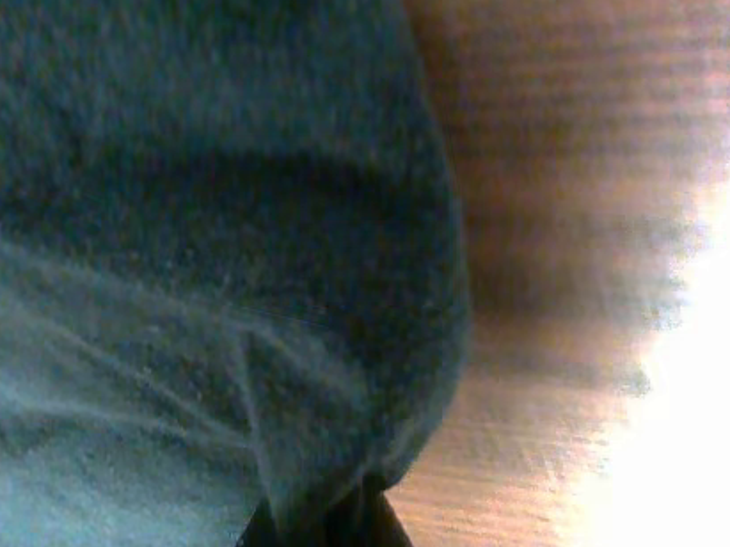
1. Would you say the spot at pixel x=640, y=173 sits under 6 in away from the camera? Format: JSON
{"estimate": true}
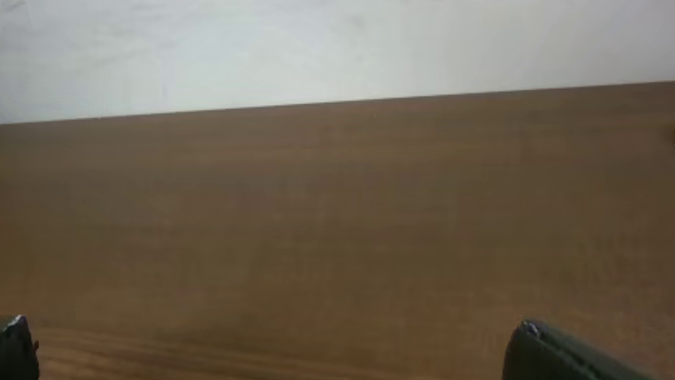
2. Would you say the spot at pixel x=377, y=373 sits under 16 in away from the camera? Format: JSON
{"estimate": true}
